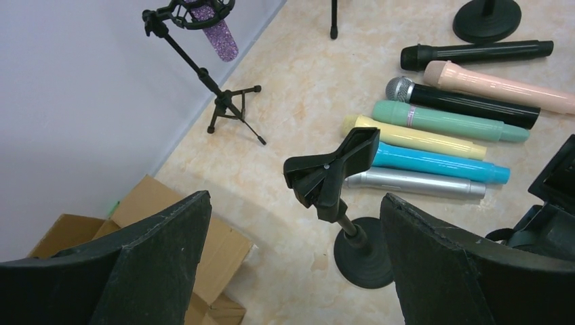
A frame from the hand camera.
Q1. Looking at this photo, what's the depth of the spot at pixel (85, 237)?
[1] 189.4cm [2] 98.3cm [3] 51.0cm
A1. 3

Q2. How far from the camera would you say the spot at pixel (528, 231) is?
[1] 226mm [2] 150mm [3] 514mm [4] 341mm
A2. 1

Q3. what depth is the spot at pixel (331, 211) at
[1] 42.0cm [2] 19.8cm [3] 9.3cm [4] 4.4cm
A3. 2

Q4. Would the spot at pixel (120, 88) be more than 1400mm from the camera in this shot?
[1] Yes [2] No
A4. 2

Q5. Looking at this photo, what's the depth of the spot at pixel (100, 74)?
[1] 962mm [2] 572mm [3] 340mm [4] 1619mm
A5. 2

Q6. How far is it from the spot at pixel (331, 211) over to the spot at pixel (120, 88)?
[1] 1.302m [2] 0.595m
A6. 2

